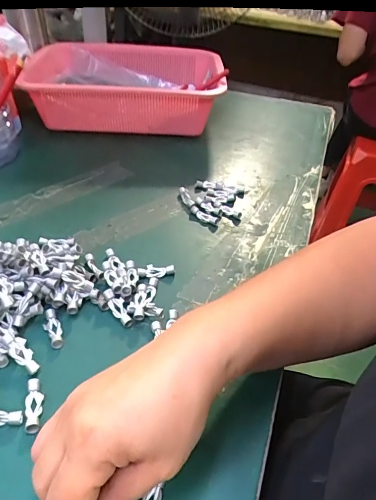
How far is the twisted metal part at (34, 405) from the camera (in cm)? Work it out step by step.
Endpoints: (37, 377), (30, 434)
True size ≈ 4.0 cm
Size in pixels = √((37 - 30)² + (434 - 377)²) = 57 px
Focal length ≈ 400 px
Depth = focal length · true size / size in pixels = 400 · 4.0 / 57 = 28.1 cm
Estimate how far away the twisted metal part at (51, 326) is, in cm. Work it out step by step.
Endpoints: (45, 310), (61, 347)
True size ≈ 3.4 cm
Size in pixels = √((61 - 45)² + (347 - 310)²) = 40 px
Depth = focal length · true size / size in pixels = 400 · 3.4 / 40 = 34.0 cm
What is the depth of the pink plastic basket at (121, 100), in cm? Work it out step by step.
Endpoints: (15, 83), (225, 91)
True size ≈ 34.0 cm
Size in pixels = √((225 - 15)² + (91 - 83)²) = 210 px
Depth = focal length · true size / size in pixels = 400 · 34.0 / 210 = 64.8 cm
